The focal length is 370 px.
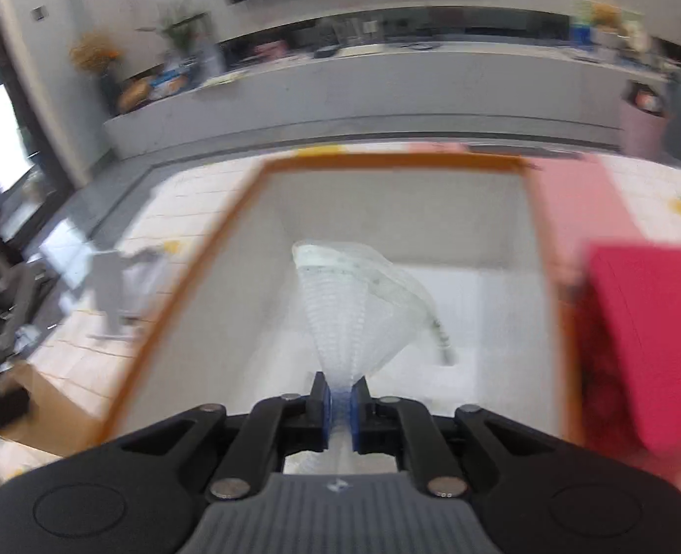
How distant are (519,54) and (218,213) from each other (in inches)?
56.35

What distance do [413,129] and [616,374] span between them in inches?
57.37

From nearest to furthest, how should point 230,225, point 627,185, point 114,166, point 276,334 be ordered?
point 230,225 → point 276,334 → point 627,185 → point 114,166

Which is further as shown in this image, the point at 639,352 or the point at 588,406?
the point at 588,406

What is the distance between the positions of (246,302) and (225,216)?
0.217 feet

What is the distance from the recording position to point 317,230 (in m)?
0.334

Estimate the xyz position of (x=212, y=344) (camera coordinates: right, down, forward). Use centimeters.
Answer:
(-8.4, 4.4, 23.0)

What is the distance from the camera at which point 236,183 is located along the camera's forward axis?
51.6cm

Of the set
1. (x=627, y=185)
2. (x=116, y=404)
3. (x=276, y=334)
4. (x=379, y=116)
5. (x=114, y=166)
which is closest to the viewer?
(x=116, y=404)

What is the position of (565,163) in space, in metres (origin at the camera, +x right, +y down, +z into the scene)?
(0.301, -0.155, 0.414)

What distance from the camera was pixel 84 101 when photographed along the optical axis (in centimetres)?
176.7

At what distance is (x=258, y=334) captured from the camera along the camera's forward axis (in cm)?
28.7

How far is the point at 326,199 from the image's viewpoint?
0.306 metres

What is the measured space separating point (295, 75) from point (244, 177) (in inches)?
48.36

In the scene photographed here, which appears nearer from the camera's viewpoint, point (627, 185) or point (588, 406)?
point (588, 406)

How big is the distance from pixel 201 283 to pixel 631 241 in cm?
41.3

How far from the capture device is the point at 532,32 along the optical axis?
127.1 centimetres

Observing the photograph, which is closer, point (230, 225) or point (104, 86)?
point (230, 225)

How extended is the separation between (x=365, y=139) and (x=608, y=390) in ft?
4.693

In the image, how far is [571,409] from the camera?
0.118m

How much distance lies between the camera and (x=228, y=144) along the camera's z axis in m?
1.698

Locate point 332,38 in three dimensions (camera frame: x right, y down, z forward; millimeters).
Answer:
(-38, -1163, 1531)

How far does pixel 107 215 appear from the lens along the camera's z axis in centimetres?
150.5
